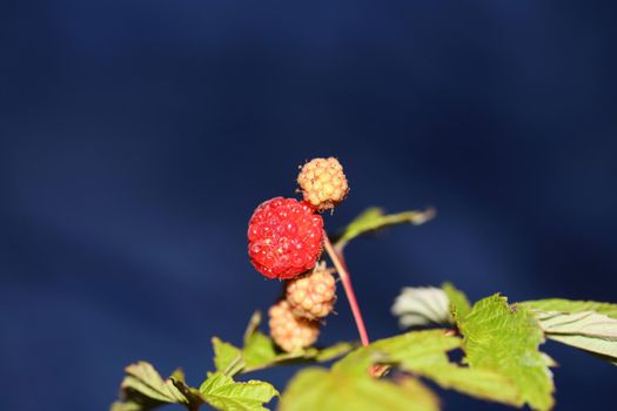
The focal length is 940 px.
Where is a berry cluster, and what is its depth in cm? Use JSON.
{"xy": [297, 254], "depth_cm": 17.2}
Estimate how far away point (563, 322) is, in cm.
16.1
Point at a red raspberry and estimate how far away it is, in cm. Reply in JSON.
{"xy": [284, 237], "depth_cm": 17.0}
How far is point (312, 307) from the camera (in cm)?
17.4
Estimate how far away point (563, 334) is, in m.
0.163
